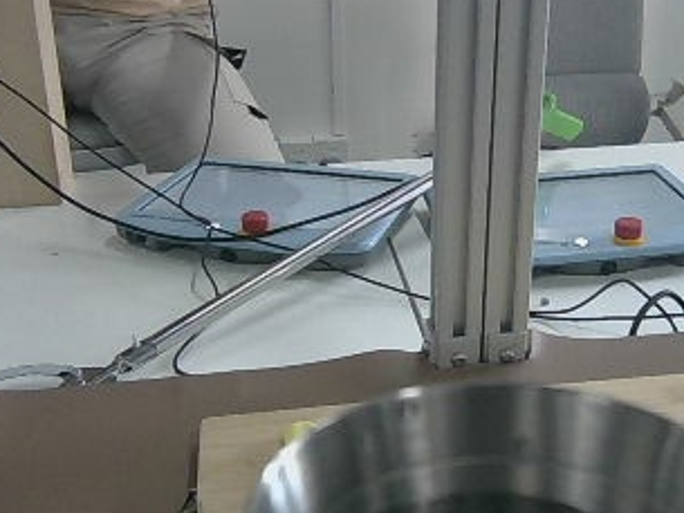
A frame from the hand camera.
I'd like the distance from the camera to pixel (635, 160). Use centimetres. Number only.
133.5
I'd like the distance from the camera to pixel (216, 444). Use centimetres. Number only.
59.2
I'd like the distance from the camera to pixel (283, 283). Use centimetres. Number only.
105.2
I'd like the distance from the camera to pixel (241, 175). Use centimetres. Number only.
124.9
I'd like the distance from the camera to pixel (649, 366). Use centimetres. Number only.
68.1
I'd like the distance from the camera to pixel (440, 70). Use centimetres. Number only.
60.8
